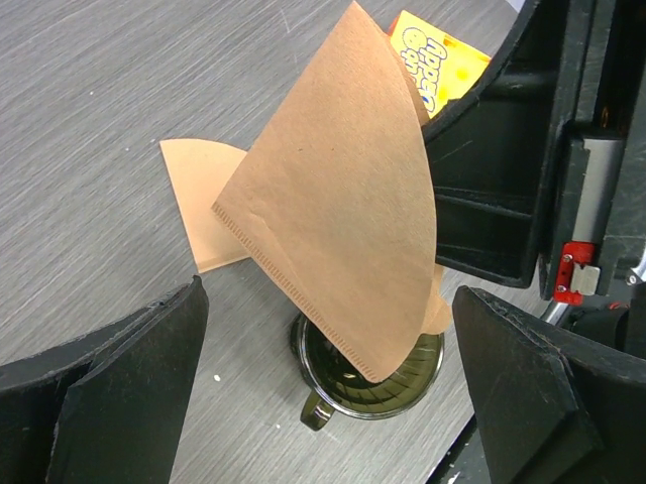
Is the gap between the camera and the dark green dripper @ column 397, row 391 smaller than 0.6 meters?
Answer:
yes
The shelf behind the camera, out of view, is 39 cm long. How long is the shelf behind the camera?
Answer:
39 cm
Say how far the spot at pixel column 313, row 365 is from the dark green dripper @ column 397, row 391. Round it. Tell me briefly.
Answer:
Somewhere around 0.07 meters.
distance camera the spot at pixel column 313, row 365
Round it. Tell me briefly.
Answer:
Estimated at 0.29 meters.
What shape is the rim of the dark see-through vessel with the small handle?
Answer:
Round
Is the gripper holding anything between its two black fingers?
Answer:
No, its fingers are open and don't appear to be gripping anything.
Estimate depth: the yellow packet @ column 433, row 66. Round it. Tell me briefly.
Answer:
0.41 meters from the camera.
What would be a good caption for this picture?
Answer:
A robot gripper hovers over brown paper filters and a dark green dripper on a grey wood-grain surface.
